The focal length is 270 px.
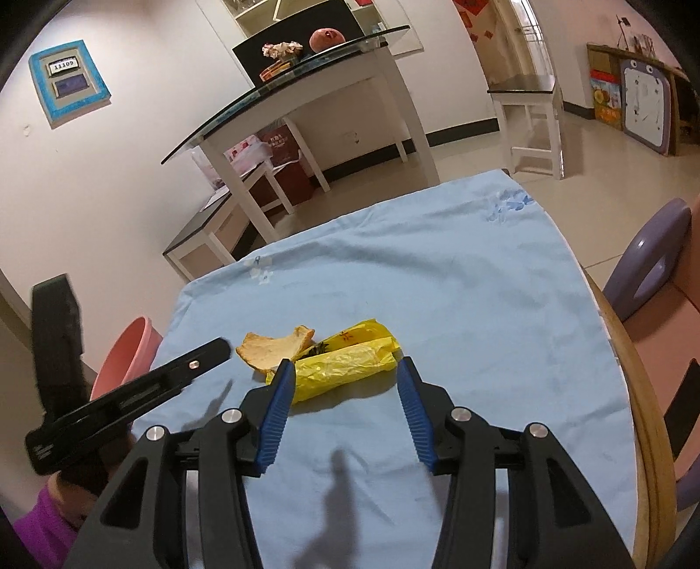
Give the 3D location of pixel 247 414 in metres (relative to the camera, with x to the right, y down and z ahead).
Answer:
(-0.034, 0.039, 0.080)

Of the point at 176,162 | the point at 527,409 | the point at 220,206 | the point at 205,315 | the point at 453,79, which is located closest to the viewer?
the point at 527,409

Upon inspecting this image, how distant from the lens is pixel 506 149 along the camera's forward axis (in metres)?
1.029

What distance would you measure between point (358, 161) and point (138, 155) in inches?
58.04

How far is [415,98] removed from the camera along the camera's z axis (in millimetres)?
1445

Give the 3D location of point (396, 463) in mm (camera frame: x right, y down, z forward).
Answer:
(26, 90, 125)

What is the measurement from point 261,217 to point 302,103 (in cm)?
42.5

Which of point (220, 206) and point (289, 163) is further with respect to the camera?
point (289, 163)

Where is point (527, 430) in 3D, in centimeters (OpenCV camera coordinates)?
(5.6, 4.1, 6.2)

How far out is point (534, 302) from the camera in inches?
5.75

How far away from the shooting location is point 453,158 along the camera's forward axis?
144.8 centimetres

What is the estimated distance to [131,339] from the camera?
411 millimetres

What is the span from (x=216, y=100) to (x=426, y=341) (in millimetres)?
2154

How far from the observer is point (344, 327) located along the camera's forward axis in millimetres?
215

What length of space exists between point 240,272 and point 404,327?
0.253 m

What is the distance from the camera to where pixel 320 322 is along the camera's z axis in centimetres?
23.1

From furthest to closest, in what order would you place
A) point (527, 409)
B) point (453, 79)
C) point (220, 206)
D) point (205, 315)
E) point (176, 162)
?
1. point (453, 79)
2. point (176, 162)
3. point (220, 206)
4. point (205, 315)
5. point (527, 409)

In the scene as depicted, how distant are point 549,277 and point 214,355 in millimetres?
249

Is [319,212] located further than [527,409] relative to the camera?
Yes

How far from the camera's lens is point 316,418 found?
167 millimetres

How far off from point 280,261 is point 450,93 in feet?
6.340

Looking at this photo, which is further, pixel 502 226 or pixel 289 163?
pixel 289 163

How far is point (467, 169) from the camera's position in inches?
51.36
